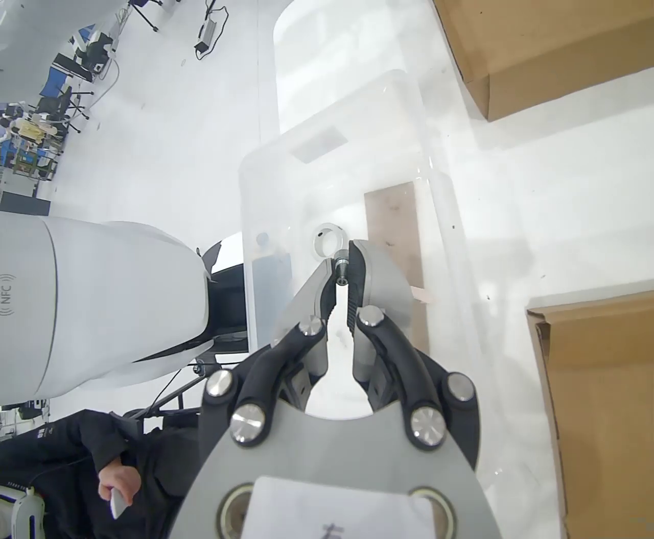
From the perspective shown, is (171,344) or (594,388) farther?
(171,344)

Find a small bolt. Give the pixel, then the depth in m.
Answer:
[340, 269], 0.124 m

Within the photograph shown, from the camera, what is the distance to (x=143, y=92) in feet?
7.318

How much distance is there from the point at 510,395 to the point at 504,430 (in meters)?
0.033

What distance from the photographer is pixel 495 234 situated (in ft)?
0.752

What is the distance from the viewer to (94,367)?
9.86 inches

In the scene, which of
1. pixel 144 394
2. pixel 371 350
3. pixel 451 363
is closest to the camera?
pixel 371 350

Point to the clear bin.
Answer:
[388, 150]

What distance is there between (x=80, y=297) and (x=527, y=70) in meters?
0.467

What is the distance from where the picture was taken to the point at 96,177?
2576mm

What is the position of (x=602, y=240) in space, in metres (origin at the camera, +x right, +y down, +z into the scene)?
(0.216, -0.015, 0.191)

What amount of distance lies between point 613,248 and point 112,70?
4.739 m

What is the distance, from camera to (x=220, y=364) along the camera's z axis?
895mm

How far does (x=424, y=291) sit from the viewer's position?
254 millimetres

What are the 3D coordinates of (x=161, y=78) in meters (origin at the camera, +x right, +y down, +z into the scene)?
(-1.648, -1.671, 2.091)

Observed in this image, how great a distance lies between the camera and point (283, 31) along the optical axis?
0.388 meters

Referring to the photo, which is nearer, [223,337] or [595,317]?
[595,317]

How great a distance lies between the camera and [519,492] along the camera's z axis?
0.655ft

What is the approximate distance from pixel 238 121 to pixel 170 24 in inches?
73.40
